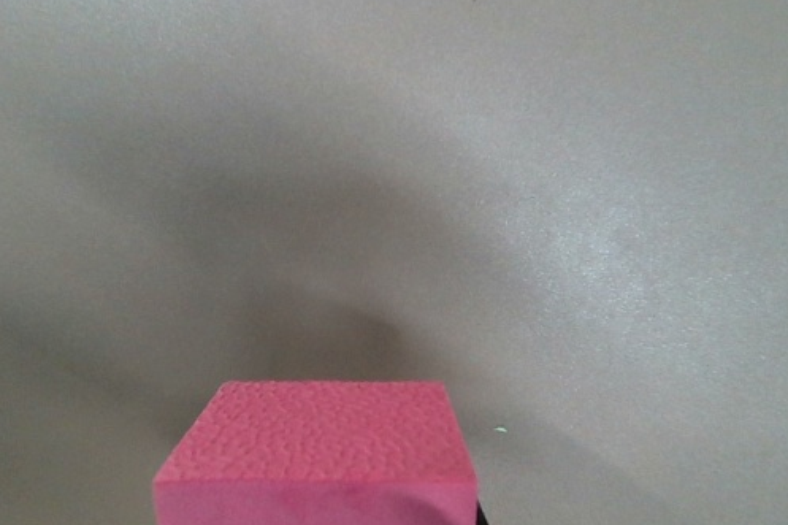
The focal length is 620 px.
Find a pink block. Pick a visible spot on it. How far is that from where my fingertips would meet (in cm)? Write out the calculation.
Where the fingertips would meet: pixel (331, 500), depth ≈ 16.4 cm
Pink block: pixel (316, 503), depth ≈ 11.2 cm
Ahead = object depth - fingertip depth = 11.2 - 16.4 = -5.2 cm
Right of the fingertips ≈ 0.1 cm
Down from the fingertips ≈ -1.8 cm
Total distance = sqrt(ahead^2 + right^2 + down^2) = sqrt((-5.2)^2 + 0.1^2 + (-1.8)^2) = 5.5 cm
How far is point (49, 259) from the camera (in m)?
0.232
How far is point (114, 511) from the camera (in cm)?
24.0
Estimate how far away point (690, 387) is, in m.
0.209
